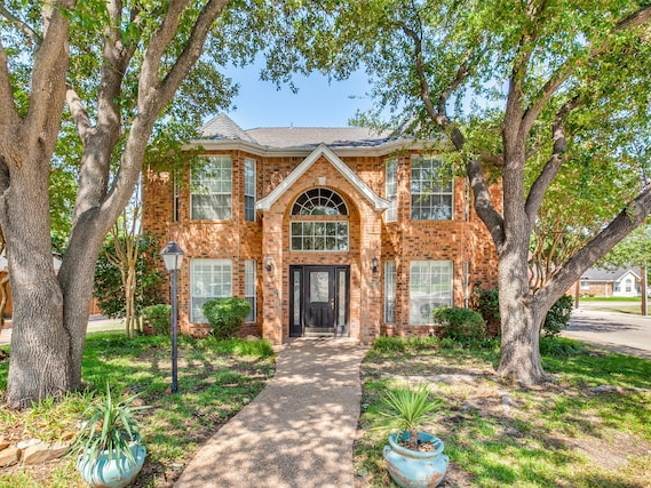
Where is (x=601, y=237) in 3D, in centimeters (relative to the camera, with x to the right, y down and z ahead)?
(538, -13, 664)

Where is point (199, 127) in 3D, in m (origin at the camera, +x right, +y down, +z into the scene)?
(-4.12, -3.82, 11.08)

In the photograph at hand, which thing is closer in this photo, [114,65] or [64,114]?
[114,65]

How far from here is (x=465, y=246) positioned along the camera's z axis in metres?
11.3

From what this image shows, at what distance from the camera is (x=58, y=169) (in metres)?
8.97

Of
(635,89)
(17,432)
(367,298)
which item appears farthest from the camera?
(367,298)

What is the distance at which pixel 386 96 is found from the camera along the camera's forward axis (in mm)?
9275

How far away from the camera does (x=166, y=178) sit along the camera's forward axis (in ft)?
38.4

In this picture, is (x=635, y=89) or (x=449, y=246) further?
(x=449, y=246)

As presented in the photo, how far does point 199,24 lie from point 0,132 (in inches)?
125

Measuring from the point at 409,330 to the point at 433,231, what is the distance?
3.38 m

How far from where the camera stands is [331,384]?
689 cm

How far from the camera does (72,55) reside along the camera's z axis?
23.7 feet

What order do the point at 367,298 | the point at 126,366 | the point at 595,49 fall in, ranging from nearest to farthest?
1. the point at 595,49
2. the point at 126,366
3. the point at 367,298

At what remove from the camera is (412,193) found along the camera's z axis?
11.3 m

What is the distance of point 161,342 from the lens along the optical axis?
33.9 ft

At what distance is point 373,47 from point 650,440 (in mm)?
9215

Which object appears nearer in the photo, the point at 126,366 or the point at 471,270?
the point at 126,366

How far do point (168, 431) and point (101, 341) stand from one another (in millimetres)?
7520

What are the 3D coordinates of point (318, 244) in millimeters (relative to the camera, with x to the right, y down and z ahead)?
(-232, 3, 11499)

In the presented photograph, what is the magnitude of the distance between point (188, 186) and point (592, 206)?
409 inches

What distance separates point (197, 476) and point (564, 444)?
4.84 metres

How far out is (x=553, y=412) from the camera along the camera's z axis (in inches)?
224
